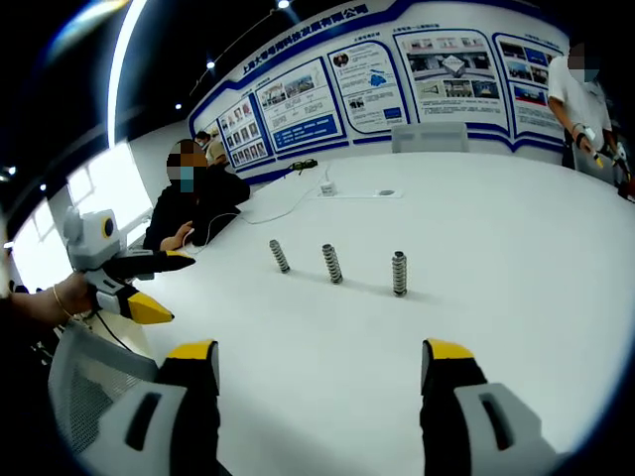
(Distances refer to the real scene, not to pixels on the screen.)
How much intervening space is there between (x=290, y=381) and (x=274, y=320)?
9.1cm

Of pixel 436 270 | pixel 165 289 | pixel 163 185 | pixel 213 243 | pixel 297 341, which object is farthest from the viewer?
pixel 163 185

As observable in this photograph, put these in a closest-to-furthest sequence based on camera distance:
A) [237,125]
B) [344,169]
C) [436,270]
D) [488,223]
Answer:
[436,270], [488,223], [344,169], [237,125]

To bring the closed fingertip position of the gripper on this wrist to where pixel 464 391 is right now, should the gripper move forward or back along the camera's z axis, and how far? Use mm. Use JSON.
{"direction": "back", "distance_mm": 78}

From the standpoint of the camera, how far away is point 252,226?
573mm

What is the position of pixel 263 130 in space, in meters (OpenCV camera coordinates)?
(-0.858, -1.712, 2.686)

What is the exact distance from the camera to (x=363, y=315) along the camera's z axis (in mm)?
223

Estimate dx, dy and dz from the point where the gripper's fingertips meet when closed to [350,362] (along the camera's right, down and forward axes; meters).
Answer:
(0.024, 0.051, 0.052)

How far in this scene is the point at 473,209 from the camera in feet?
1.101

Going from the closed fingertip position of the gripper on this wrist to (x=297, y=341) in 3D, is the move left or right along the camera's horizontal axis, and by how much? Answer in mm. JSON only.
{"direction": "left", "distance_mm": 31}

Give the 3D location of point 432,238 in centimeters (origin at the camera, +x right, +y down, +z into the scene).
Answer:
(17.8, -1.1, 30.3)

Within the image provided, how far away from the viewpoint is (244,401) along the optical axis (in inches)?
6.23

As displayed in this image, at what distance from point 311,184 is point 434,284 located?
0.645 metres

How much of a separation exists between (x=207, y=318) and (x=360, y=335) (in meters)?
0.235

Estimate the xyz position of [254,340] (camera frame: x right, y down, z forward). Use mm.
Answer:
(-82, 117, 229)

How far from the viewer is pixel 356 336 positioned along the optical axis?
20.2 cm

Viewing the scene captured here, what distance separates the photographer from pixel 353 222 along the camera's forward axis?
0.418 m

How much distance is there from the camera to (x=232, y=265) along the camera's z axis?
16.14 inches

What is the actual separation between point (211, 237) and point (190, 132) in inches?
191.58

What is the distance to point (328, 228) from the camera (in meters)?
0.429

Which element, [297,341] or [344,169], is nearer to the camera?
[297,341]

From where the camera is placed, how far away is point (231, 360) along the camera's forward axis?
0.681ft

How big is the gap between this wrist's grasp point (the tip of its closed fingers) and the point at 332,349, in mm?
84

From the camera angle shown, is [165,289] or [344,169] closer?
[165,289]

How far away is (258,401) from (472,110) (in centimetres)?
230.2

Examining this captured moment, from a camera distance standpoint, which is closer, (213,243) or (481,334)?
(481,334)

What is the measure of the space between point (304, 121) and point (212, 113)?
2117 millimetres
